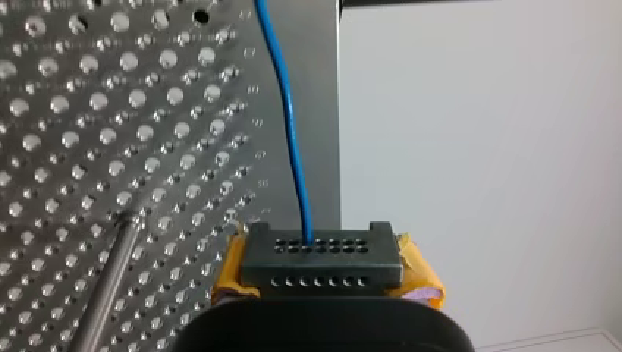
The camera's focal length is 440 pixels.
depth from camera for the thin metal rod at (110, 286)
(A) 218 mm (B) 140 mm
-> A
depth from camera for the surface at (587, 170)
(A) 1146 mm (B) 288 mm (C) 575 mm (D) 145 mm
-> A
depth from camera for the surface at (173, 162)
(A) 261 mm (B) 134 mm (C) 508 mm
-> A
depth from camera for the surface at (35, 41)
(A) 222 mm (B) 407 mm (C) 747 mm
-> A
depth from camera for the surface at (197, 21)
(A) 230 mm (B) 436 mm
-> A
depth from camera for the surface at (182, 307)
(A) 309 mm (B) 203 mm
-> A
